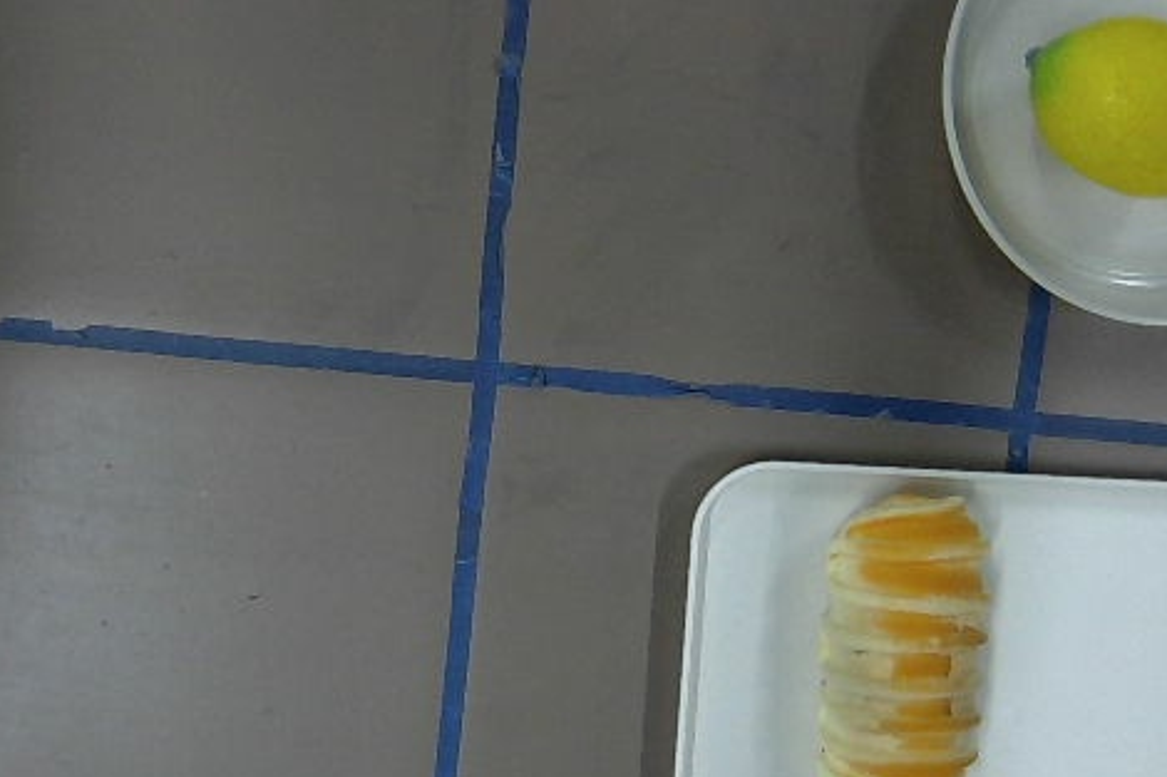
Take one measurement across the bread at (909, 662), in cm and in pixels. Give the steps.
Physical size ≈ 6.6 cm
Opposite edges: (819, 659), (983, 665)
Apparent size = √((983 − 819)² + (665 − 659)²) = 164 px
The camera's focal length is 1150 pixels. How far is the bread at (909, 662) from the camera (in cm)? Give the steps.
Depth = focal length × physical size ÷ apparent size = 1150 × 6.6 ÷ 164 = 46.3 cm
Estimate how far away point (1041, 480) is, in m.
0.496
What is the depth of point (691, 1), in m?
0.488
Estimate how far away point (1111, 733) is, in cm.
51.9
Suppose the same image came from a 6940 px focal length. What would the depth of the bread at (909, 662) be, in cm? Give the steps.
Depth = focal length × physical size ÷ apparent size = 6940 × 6.6 ÷ 164 = 279.3 cm
